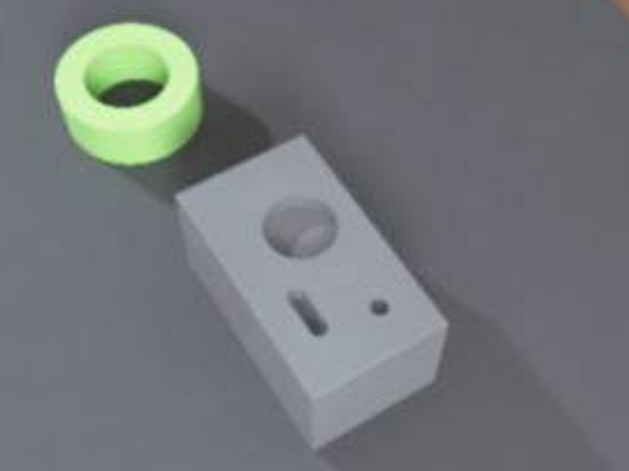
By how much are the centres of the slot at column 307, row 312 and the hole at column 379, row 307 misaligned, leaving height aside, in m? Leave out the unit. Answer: 0.02
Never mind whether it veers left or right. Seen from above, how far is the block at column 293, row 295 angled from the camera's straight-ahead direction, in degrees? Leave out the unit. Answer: 31
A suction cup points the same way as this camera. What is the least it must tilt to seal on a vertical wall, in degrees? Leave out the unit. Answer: 57
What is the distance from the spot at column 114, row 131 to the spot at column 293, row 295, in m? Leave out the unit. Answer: 0.10
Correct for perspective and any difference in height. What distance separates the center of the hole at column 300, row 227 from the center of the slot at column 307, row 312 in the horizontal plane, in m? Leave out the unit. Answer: 0.03
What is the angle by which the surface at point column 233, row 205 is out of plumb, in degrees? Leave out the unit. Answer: 90
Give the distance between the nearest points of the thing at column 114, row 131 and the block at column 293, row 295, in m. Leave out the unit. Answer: 0.05
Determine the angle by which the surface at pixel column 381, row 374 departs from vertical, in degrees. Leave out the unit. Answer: 1
